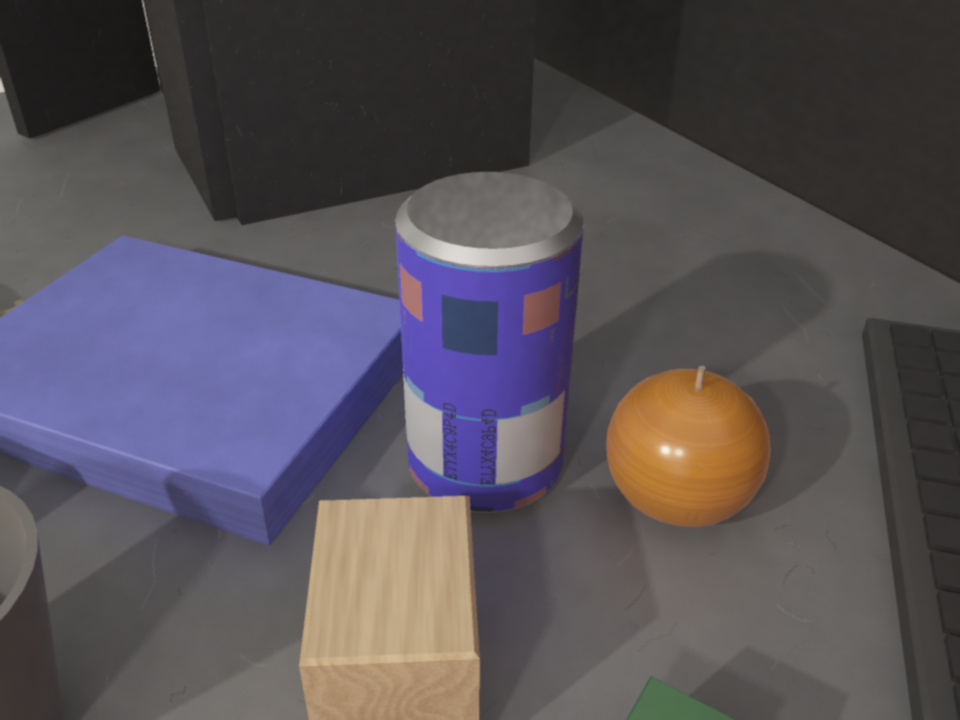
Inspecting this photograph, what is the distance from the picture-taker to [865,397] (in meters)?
0.429

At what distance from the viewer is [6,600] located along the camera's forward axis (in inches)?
9.34

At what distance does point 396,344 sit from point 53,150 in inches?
14.73

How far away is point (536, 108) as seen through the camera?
2.357ft

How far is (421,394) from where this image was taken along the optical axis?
339 millimetres

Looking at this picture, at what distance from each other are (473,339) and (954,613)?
0.617ft

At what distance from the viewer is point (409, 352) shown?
1.100 ft

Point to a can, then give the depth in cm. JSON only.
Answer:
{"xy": [487, 335], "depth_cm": 31.0}

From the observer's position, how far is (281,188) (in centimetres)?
55.8

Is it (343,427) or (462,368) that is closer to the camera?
(462,368)

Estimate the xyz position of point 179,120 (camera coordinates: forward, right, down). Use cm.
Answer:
(58.2, -19.3, -15.4)

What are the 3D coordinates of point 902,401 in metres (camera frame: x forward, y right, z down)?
(0.404, 0.188, 0.018)

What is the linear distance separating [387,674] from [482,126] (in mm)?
422

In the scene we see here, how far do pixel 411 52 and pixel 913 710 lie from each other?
432mm

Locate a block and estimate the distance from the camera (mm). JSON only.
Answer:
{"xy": [392, 612], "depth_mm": 262}

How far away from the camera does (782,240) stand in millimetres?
550

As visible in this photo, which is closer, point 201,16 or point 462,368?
point 462,368

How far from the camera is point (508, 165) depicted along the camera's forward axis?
2.048ft

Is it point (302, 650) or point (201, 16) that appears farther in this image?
point (201, 16)
